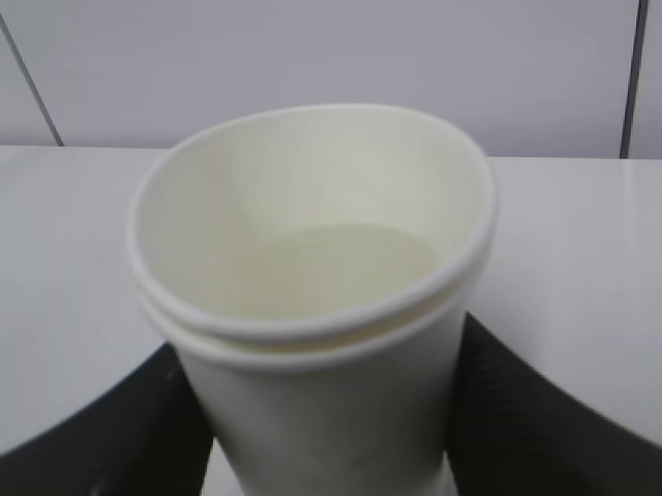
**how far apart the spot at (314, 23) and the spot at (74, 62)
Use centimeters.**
19.8 centimeters

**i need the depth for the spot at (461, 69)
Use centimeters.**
26.7 centimeters

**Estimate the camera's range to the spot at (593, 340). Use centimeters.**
16.3 centimeters

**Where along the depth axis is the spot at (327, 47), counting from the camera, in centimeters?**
28.9 centimeters

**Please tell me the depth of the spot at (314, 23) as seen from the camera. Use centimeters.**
28.4 centimeters

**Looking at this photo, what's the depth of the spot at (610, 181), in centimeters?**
23.0 centimeters

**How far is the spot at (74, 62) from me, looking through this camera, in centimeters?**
37.2 centimeters

